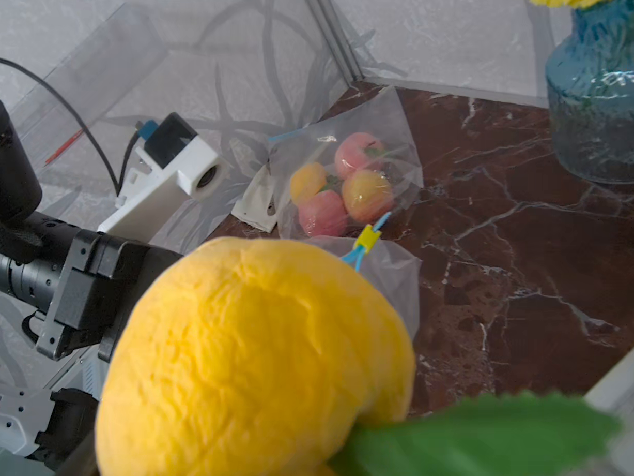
Depth comparison of pixel (198, 344) and pixel (621, 262): the farther is pixel (621, 262).
In camera coordinates, pixel (160, 91) has a depth of 616 millimetres.
The segment joining pixel (198, 344) and pixel (160, 91) has a length of 684 millimetres.
The camera is separated from pixel (305, 249) by 75 millimetres.
